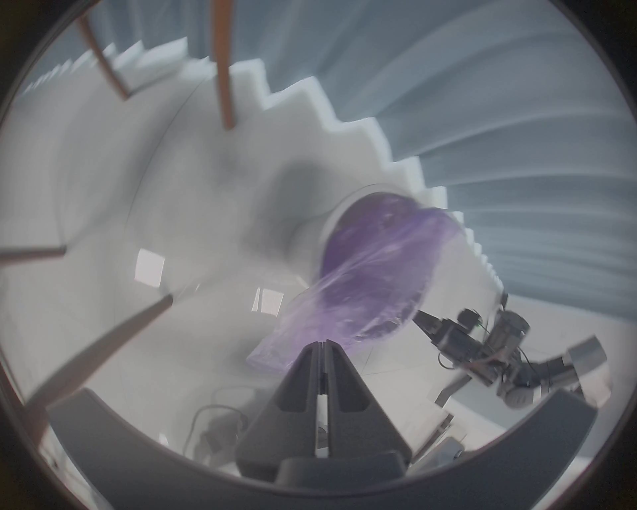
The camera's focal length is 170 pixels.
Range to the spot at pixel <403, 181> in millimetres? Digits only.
548
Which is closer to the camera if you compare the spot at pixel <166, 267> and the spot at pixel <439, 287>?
spot at pixel <166, 267>
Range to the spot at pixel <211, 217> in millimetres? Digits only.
335
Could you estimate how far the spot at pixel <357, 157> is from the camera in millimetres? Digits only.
459
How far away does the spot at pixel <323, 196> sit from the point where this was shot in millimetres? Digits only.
431
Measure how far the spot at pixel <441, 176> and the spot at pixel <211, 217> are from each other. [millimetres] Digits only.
669
